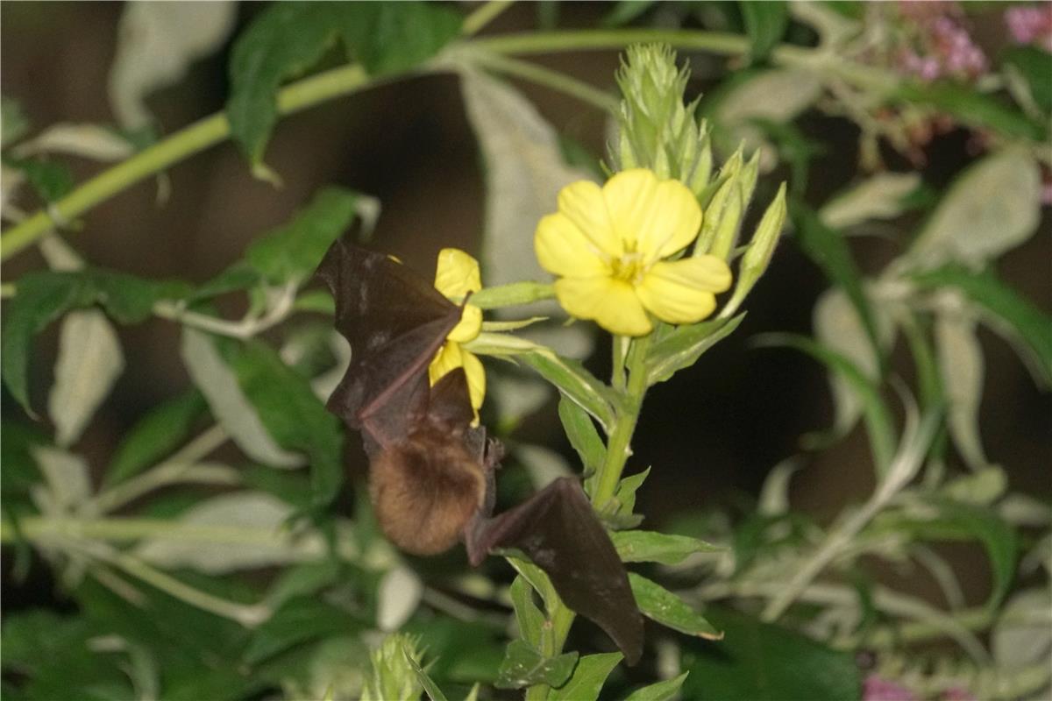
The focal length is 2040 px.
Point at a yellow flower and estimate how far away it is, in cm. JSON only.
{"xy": [628, 252], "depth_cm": 63.1}
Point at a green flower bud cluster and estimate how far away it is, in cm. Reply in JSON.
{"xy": [693, 164], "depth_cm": 65.4}
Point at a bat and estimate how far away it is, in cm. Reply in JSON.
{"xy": [453, 449], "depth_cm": 63.0}
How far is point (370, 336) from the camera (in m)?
0.645
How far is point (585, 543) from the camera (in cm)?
59.9
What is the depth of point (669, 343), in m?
0.642
